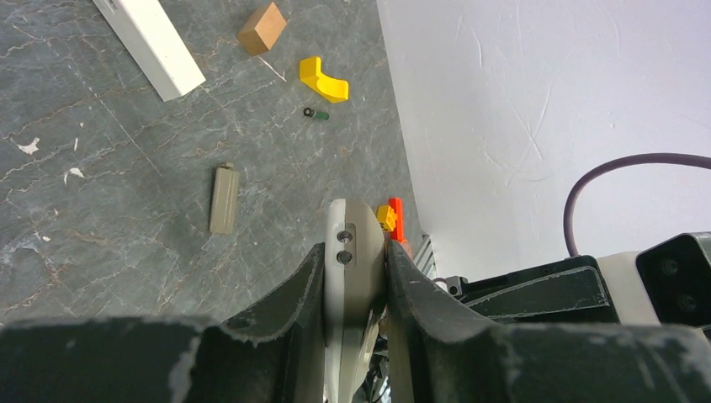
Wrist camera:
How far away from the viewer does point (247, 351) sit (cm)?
4.4 cm.
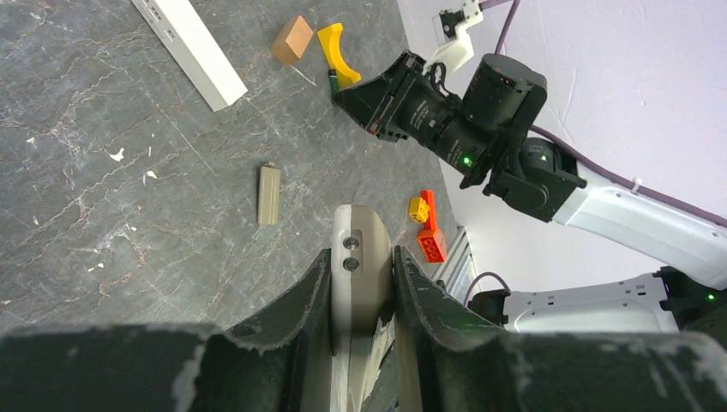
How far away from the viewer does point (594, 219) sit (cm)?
37.8 cm.
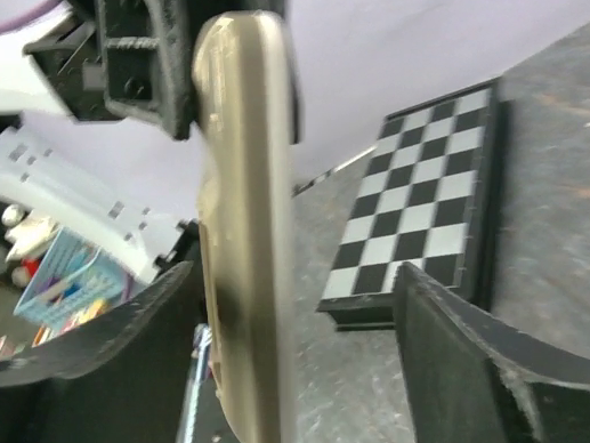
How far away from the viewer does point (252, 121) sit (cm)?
11.8 cm.
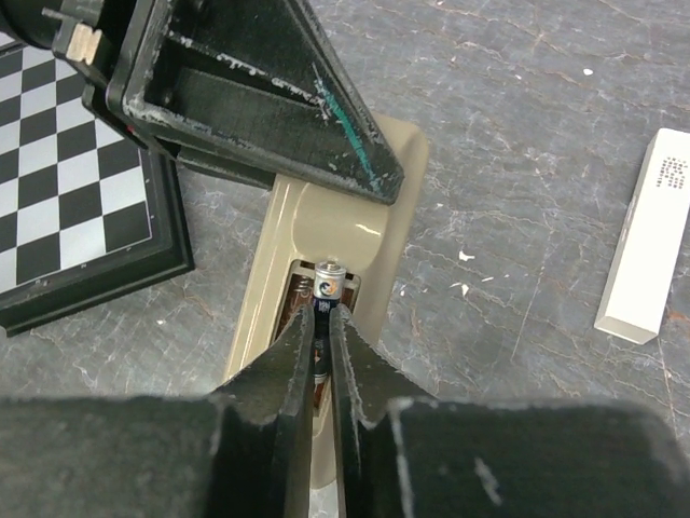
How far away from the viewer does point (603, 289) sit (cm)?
31.1 cm.
